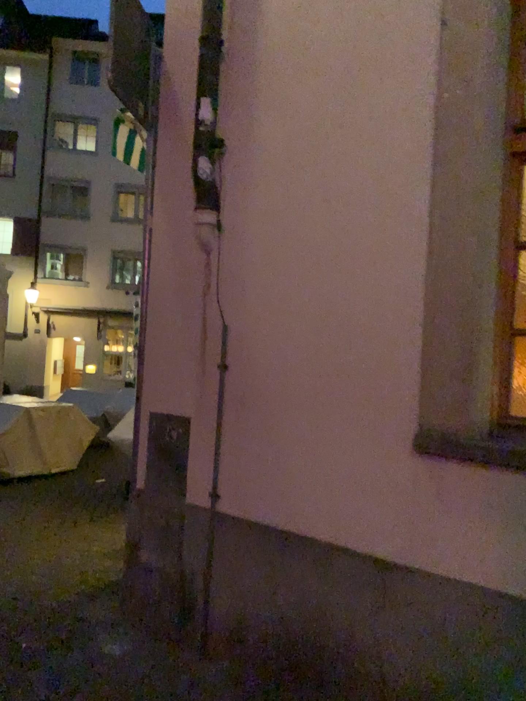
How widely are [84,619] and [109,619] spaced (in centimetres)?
13

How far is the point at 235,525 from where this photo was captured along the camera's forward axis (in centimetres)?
257

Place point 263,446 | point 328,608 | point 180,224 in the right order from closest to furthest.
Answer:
1. point 328,608
2. point 263,446
3. point 180,224

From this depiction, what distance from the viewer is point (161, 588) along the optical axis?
9.30ft

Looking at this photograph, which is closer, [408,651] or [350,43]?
[408,651]

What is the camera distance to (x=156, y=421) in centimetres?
295

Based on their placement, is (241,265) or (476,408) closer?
(476,408)

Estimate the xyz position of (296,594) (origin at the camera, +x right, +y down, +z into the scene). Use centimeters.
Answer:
(14, 102, 235)

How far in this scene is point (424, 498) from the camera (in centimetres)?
207

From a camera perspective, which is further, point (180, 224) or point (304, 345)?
point (180, 224)

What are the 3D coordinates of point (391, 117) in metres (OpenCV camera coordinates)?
(0.50, -0.86, 2.23)

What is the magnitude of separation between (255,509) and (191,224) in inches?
53.8

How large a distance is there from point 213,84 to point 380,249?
1.28 m

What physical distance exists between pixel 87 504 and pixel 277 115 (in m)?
3.74

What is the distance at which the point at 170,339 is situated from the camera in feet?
9.57

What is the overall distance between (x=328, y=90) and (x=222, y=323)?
3.62ft

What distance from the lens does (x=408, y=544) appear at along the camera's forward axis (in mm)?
2090

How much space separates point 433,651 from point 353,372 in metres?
1.01

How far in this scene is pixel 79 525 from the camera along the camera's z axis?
14.9ft

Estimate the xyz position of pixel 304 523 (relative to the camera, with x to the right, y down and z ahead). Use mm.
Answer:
(172, 734, 2369)

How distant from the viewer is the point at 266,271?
2.57 metres

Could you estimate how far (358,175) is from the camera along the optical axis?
2.31 meters

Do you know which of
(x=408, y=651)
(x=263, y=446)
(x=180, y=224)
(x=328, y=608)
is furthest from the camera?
(x=180, y=224)
